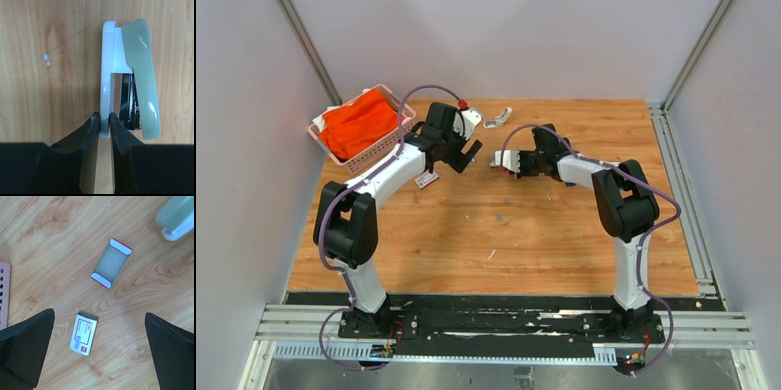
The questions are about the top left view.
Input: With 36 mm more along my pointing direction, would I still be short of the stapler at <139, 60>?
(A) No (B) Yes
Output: (A)
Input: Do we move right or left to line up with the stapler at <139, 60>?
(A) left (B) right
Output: (B)
